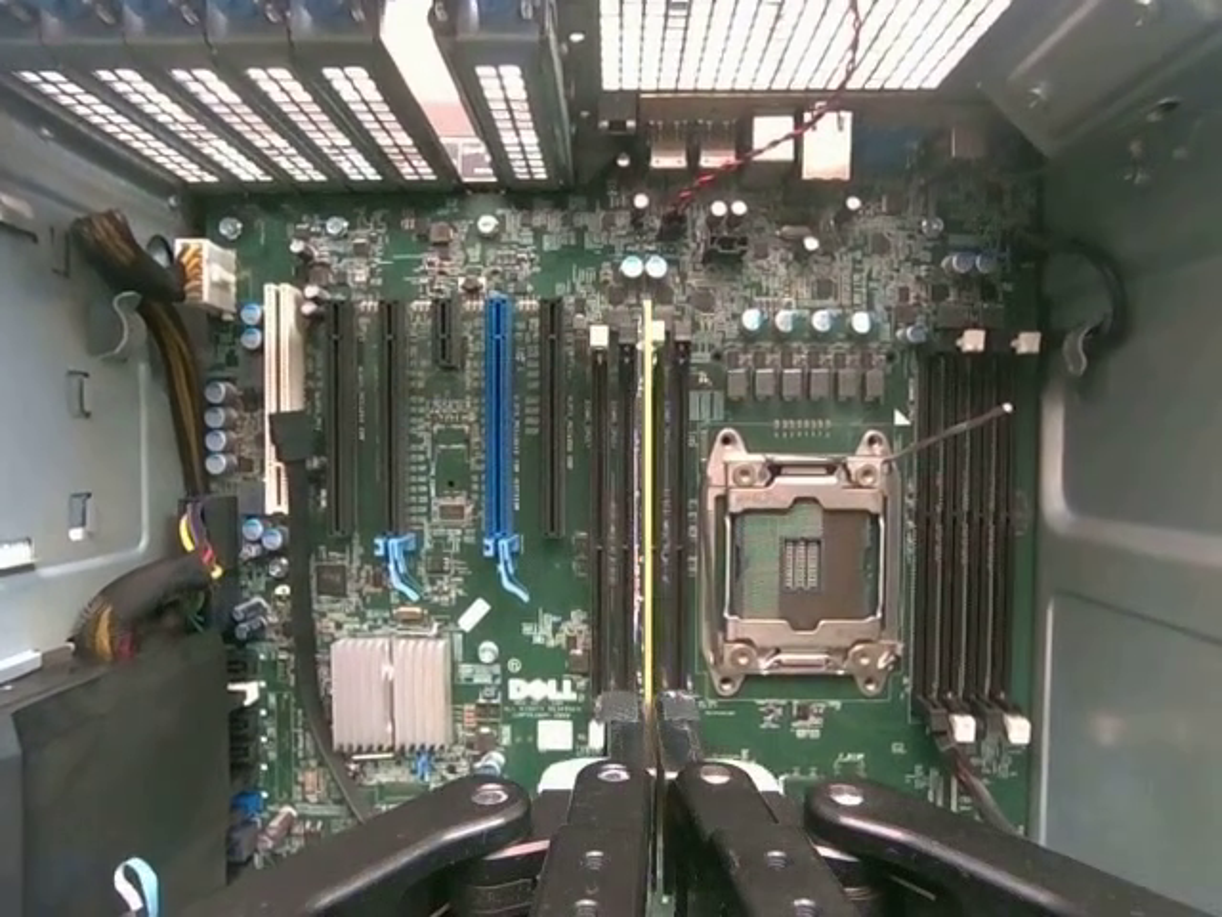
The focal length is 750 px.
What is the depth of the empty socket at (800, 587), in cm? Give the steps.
Physical size ≈ 8.4 cm
Endpoints: (800, 455), (800, 675)
Size in pixels = 675 − 455 = 220 px
Depth = focal length × physical size / size in pixels = 750 × 8.4 / 220 = 28.6 cm
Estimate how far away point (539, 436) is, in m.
0.290
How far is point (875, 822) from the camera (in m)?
0.093
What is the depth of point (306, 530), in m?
0.285
